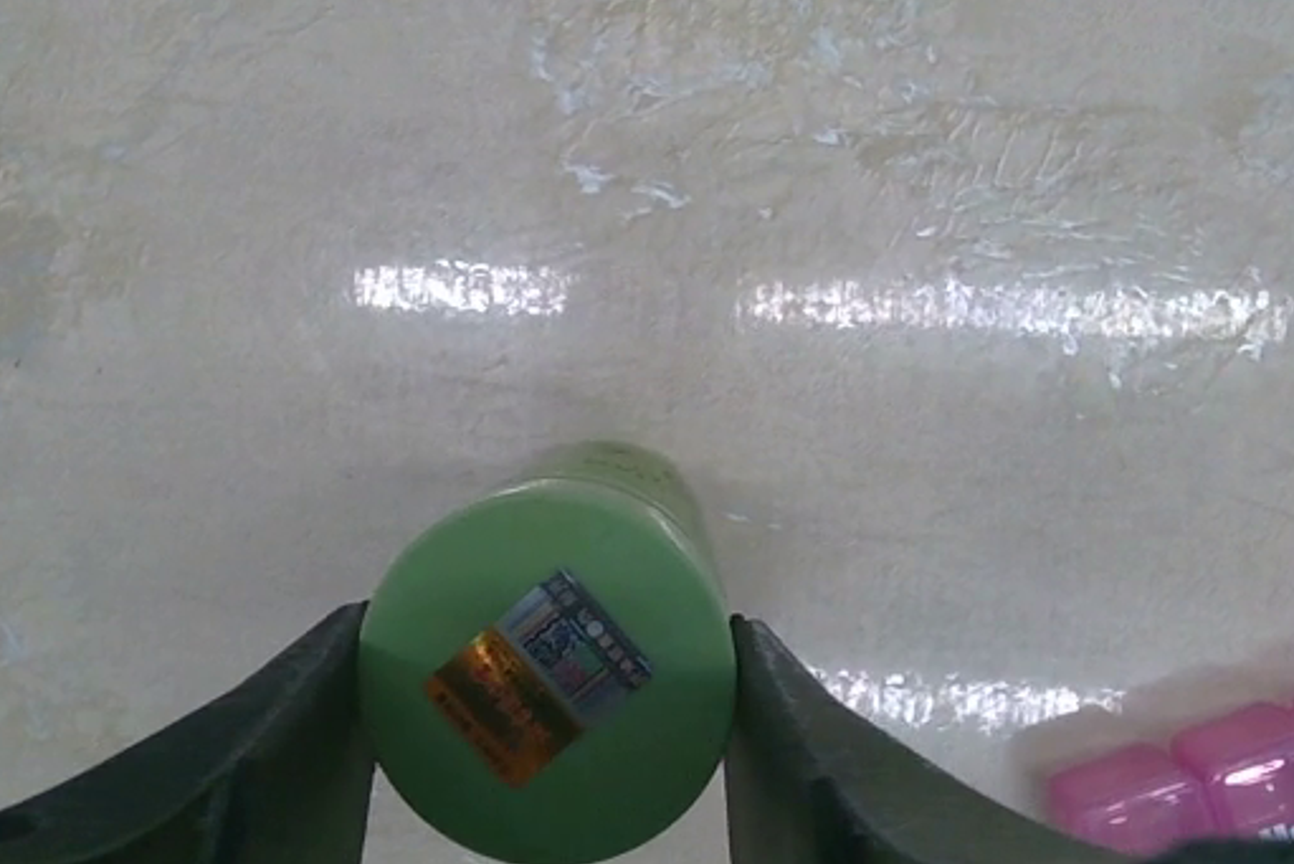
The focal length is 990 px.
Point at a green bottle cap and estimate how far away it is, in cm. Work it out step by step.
Location: (548, 660)
Endpoints: (497, 492), (599, 858)
Size in pixels = √((599 − 497)² + (858 − 492)²) = 380 px
Actual size ≈ 4.9 cm
Distance = focal length × actual size / size in pixels = 990 × 4.9 / 380 = 12.8 cm
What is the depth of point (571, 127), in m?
0.224
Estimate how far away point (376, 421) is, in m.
0.233
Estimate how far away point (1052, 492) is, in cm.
22.1
